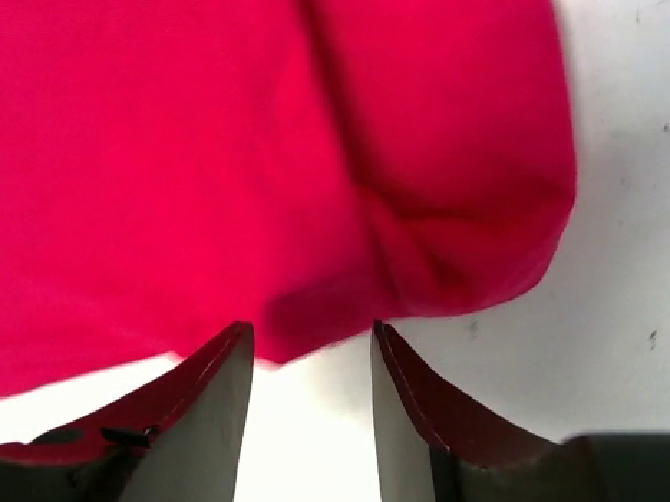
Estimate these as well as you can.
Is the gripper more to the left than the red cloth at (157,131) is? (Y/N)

N

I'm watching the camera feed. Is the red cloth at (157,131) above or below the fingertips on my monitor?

above

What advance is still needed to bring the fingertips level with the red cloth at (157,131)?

5.6 centimetres

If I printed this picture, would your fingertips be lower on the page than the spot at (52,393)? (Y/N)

N

